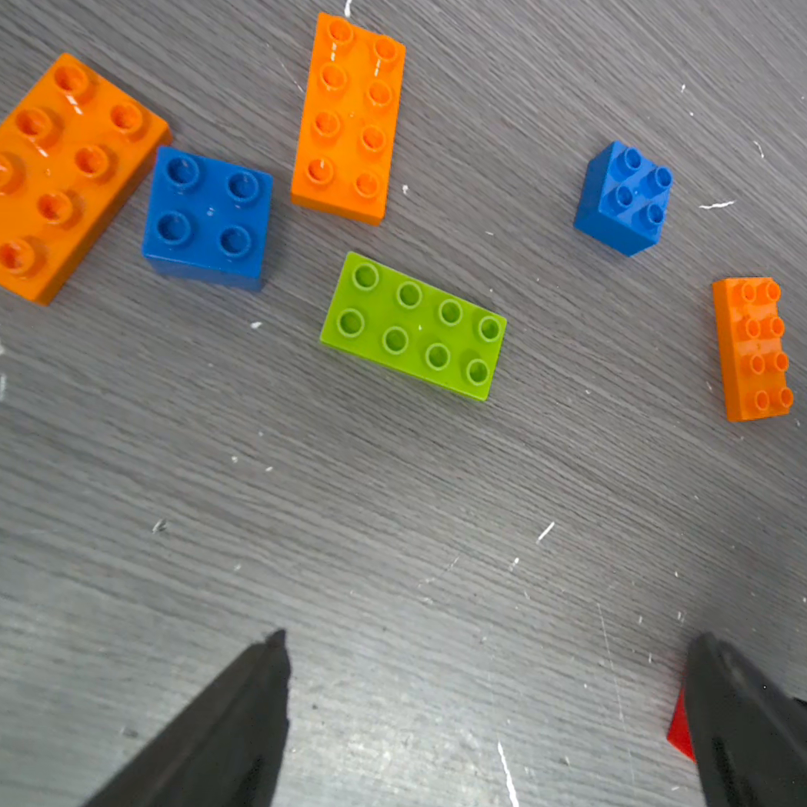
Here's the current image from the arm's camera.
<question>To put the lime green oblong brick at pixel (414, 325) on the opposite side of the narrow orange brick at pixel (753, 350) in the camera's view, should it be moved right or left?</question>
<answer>right</answer>
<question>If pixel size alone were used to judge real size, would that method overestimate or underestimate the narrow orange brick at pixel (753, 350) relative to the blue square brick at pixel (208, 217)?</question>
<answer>underestimate</answer>
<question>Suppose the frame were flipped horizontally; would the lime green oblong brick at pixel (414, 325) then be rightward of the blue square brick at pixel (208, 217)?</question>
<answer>no</answer>
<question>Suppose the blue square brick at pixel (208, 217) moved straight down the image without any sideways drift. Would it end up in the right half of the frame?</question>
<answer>no</answer>
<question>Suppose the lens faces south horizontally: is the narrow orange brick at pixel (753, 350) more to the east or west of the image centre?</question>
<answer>west</answer>
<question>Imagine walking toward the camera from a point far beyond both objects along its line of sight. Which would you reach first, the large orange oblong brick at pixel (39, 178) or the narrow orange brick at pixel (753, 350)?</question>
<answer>the narrow orange brick</answer>
